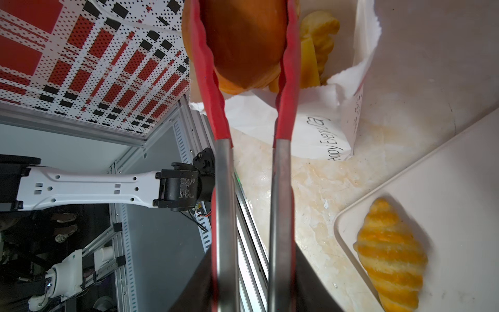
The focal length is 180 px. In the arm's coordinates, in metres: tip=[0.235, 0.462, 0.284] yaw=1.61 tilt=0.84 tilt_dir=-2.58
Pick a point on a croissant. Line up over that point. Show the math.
Croissant: pixel (392, 256)
Spot straight below the gripper: (322, 216)
Gap right in the image ≈ 0.089 m
Gap up in the image ≈ -0.039 m
Image right, in the arm's axes = (cos(yaw), sin(yaw)) = (cos(1.61), sin(1.61)) = (-0.039, 0.999)
Image up, in the arm's axes = (-sin(yaw), cos(yaw)) = (-0.999, -0.039)
Move = gap right × image right + gap up × image up = 0.089 × (-0.039, 0.999) + (-0.039) × (-0.999, -0.039) = (0.035, 0.090) m
Goal = tip + move = (0.235, 0.462) + (0.035, 0.090) = (0.270, 0.552) m
Length of the move = √(0.035² + 0.090²) = 0.097 m
Lined up already (within 0.02 m)? 0.097 ≥ 0.02, so no
